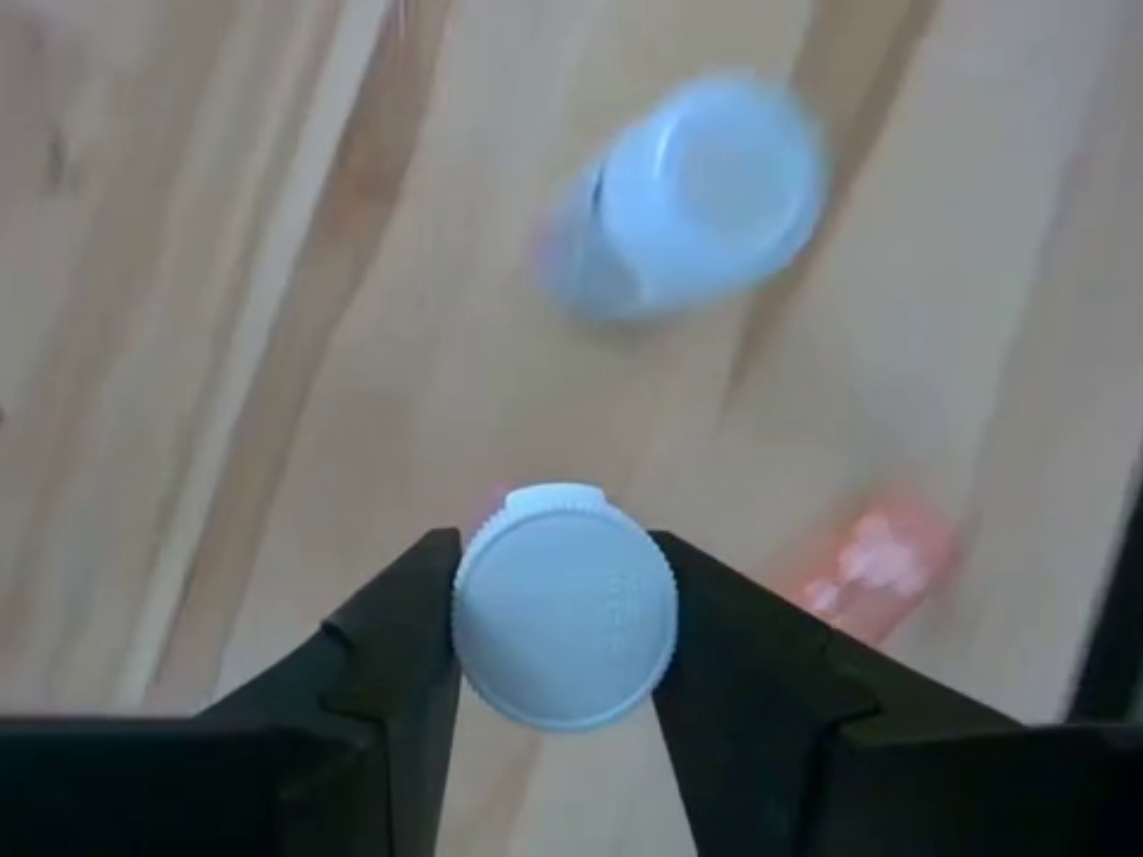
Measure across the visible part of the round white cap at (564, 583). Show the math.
Actual size ≈ 2.7 cm
Edge pixels: (564, 484), (564, 732)
Size in pixels = 732 - 484 = 248 px
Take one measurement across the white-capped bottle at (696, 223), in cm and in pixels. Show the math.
Actual size ≈ 3.2 cm
Edge pixels: (622, 130), (747, 287)
Size in pixels = √((747 - 622)² + (287 - 130)²) = 201 px
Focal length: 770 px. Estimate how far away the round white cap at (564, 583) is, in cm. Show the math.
Distance from the camera = focal length · actual size / size in pixels = 770 · 2.7 / 248 = 8.4 cm
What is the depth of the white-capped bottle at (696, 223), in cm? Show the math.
Distance from the camera = focal length · actual size / size in pixels = 770 · 3.2 / 201 = 12.3 cm
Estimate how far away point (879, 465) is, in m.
0.197
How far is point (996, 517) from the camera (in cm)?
20.4
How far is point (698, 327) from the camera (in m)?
0.186
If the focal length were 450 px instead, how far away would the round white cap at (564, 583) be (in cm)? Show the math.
Distance from the camera = focal length · actual size / size in pixels = 450 · 2.7 / 248 = 4.9 cm
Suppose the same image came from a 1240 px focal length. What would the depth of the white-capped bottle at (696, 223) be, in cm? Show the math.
Distance from the camera = focal length · actual size / size in pixels = 1240 · 3.2 / 201 = 19.7 cm
